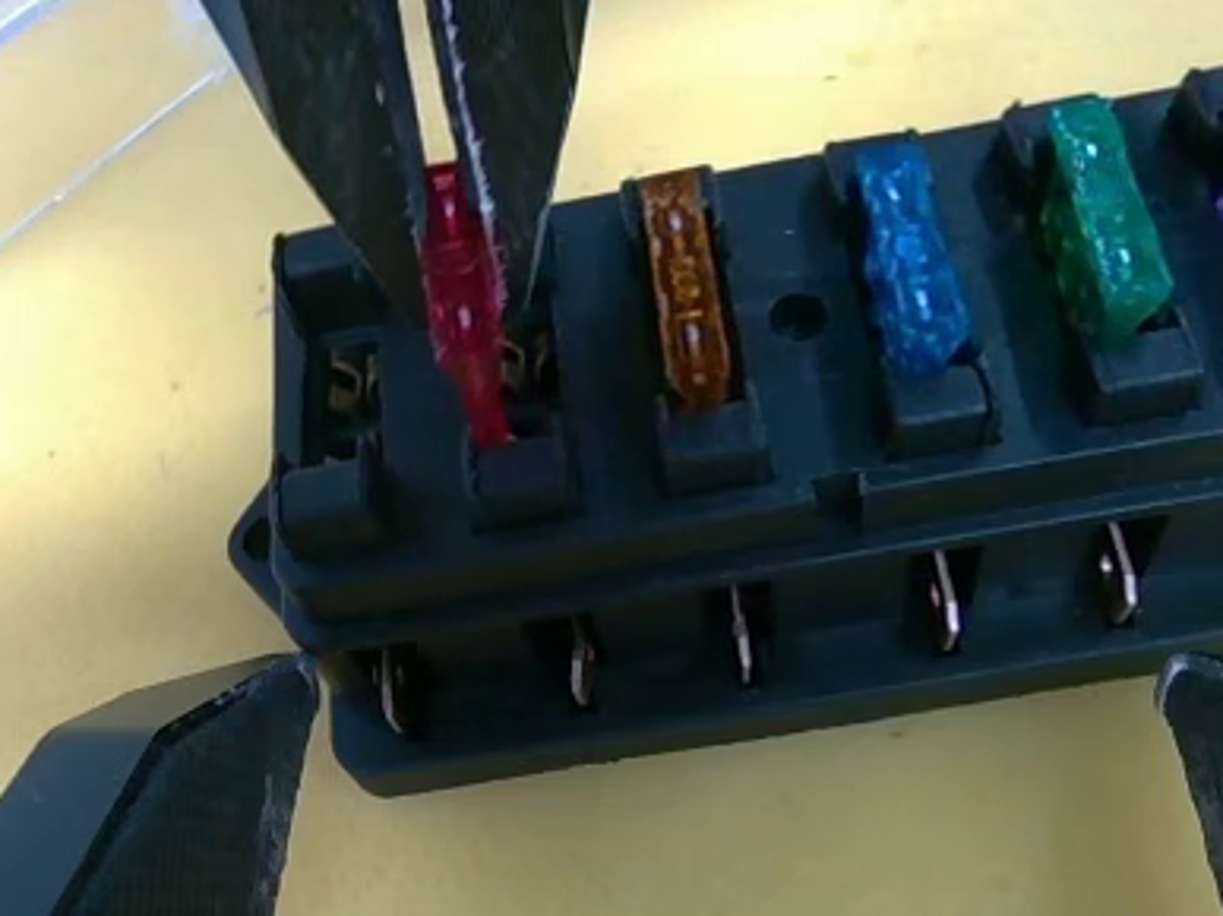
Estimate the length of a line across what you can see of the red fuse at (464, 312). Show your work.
Physical size: about 2.3 cm
Edges: (449, 161), (478, 447)
Size in pixels = sqrt((478 - 449)^2 + (447 - 161)^2) = 287 px
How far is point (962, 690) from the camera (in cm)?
11.6
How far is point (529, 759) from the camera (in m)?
0.115
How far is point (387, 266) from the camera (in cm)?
8.7
